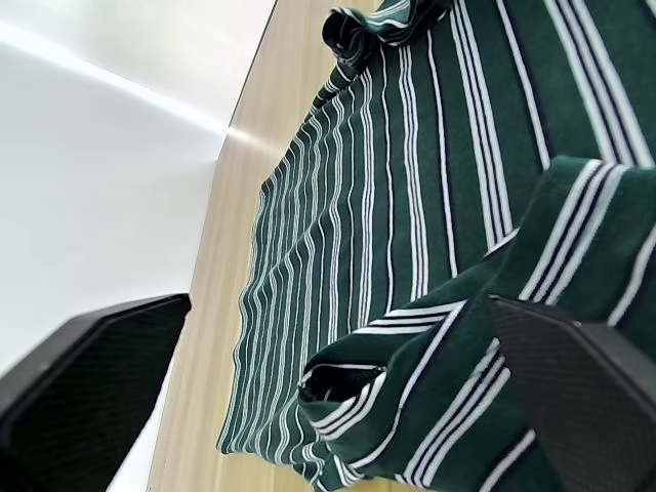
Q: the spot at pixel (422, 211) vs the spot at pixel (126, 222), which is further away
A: From the camera's viewpoint, the farther of the spot at pixel (422, 211) and the spot at pixel (126, 222) is the spot at pixel (126, 222).
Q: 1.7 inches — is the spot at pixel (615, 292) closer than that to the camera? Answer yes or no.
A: No
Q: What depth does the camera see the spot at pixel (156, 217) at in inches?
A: Relative to the camera, the spot at pixel (156, 217) sits at a depth of 29.0 inches.
